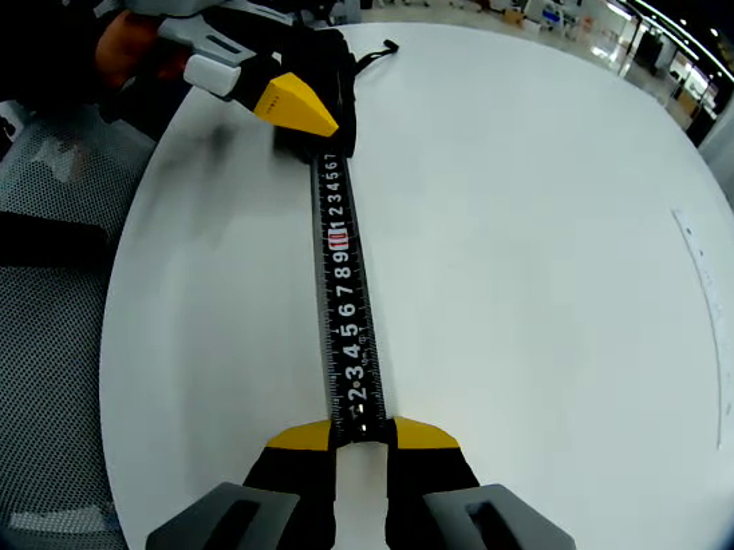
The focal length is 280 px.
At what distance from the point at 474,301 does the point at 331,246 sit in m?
0.082

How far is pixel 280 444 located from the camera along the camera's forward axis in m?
0.079

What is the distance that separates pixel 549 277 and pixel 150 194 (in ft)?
1.053

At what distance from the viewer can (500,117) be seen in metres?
0.211

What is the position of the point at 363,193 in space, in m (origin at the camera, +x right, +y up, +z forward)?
(-0.002, 0.053, 0.177)

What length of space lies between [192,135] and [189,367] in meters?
0.226

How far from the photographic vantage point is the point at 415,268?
0.511 feet

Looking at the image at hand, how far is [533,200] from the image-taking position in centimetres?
17.3

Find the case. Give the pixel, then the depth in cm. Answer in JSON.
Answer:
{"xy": [322, 79], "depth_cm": 15.3}

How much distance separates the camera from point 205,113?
238 millimetres

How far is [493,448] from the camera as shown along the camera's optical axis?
0.380 feet

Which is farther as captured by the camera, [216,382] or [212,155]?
[212,155]

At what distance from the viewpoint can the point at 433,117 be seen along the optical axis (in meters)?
0.208

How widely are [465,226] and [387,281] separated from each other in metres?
0.061

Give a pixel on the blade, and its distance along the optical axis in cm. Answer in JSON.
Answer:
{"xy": [340, 301], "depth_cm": 12.8}

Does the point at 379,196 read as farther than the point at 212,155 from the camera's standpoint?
No

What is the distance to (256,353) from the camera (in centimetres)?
14.0

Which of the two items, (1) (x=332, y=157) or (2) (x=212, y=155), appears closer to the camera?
(1) (x=332, y=157)

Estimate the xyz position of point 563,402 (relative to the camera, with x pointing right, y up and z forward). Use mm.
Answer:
(113, -72, 122)
